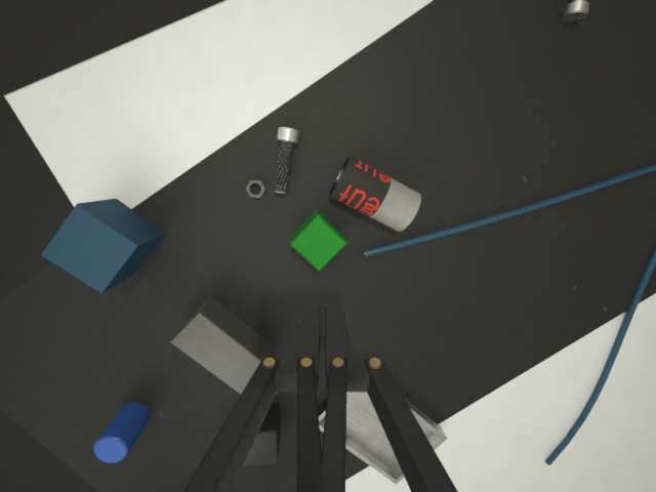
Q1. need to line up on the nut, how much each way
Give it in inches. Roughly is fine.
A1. Approximately 2 inches to the left and 2 inches up.

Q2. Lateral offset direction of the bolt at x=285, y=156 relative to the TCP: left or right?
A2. The bolt at x=285, y=156? left.

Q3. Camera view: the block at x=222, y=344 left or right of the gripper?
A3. Should be left.

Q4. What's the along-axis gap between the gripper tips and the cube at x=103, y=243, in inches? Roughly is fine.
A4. 2 inches from the fingertips.

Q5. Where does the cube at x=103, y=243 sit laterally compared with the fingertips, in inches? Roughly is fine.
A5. Just about 6 inches to the left.

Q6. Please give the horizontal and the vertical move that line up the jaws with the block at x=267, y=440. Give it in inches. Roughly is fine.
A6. Move 2 inches to the left and 6 inches down.

